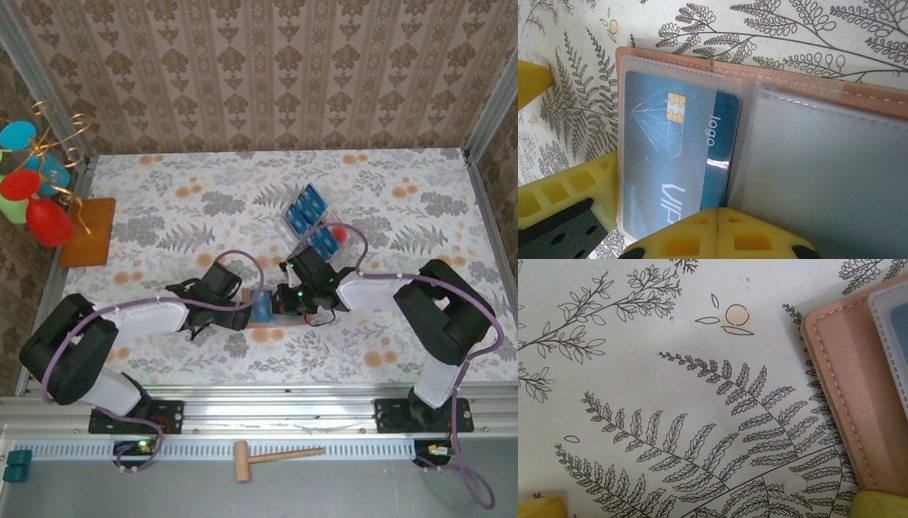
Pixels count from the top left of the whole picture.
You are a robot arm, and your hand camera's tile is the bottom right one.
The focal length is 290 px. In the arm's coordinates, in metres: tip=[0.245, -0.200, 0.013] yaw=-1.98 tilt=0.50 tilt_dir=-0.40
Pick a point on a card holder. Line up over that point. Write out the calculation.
Card holder: pixel (850, 394)
Where the gripper would land: (709, 507)
Error right in the picture ≈ 0.043 m
Error up in the picture ≈ 0.036 m
Picture right, in the arm's axes = (cos(yaw), sin(yaw)) = (cos(-1.98), sin(-1.98)) = (-0.398, -0.917)
Picture up, in the arm's axes = (-sin(yaw), cos(yaw)) = (0.917, -0.398)
Move = error right · picture right + error up · picture up = 0.043 · (-0.398, -0.917) + 0.036 · (0.917, -0.398) = (0.016, -0.054) m
Goal = tip + move = (0.245, -0.200) + (0.016, -0.054) = (0.261, -0.254) m
Length of the move = √(0.016² + (-0.054)²) = 0.056 m
Lined up already (within 0.02 m)? 0.056 ≥ 0.02, so no
